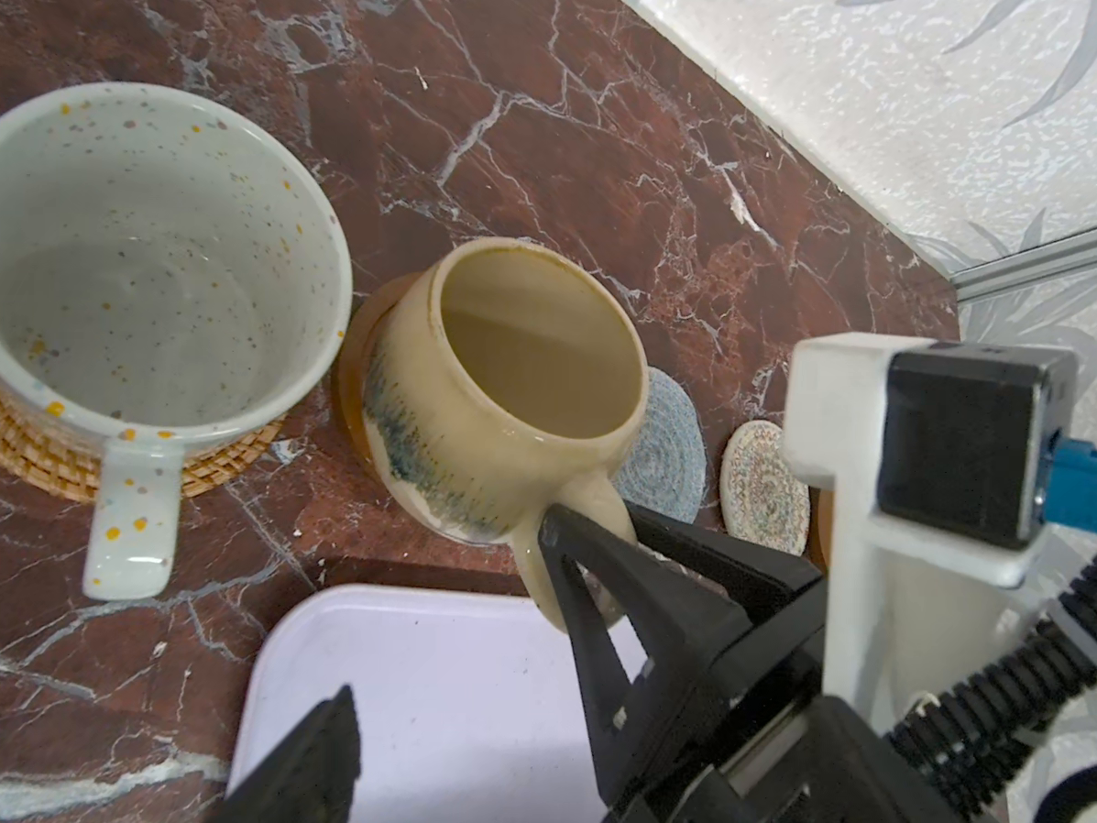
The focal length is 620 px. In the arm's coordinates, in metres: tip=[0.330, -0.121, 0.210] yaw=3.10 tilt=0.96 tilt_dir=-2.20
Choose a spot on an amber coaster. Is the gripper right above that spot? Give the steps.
Amber coaster: pixel (49, 465)
Spot straight below the gripper: (265, 644)
Offset right in the image ≈ -0.073 m
Offset up in the image ≈ 0.057 m
Image right, in the arm's axes = (cos(yaw), sin(yaw)) = (cos(3.10), sin(3.10)) = (-0.999, 0.042)
Image up, in the arm's axes = (-sin(yaw), cos(yaw)) = (-0.042, -0.999)
Move = offset right · image right + offset up · image up = -0.073 · (-0.999, 0.042) + 0.057 · (-0.042, -0.999) = (0.071, -0.060) m
New position = tip + move = (0.330, -0.121) + (0.071, -0.060) = (0.401, -0.181) m
Length of the move = √(0.071² + (-0.060)²) = 0.093 m
Lined up (within 0.02 m)? 0.093 ≥ 0.02, so no
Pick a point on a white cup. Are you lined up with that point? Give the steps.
White cup: pixel (140, 243)
Spot straight below the gripper: (265, 644)
Offset right in the image ≈ -0.062 m
Offset up in the image ≈ 0.134 m
Image right, in the arm's axes = (cos(yaw), sin(yaw)) = (cos(3.10), sin(3.10)) = (-0.999, 0.042)
Image up, in the arm's axes = (-sin(yaw), cos(yaw)) = (-0.042, -0.999)
Move = offset right · image right + offset up · image up = -0.062 · (-0.999, 0.042) + 0.134 · (-0.042, -0.999) = (0.056, -0.136) m
New position = tip + move = (0.330, -0.121) + (0.056, -0.136) = (0.386, -0.257) m
Length of the move = √(0.056² + (-0.136)²) = 0.147 m
Lined up (within 0.02 m)? 0.147 ≥ 0.02, so no
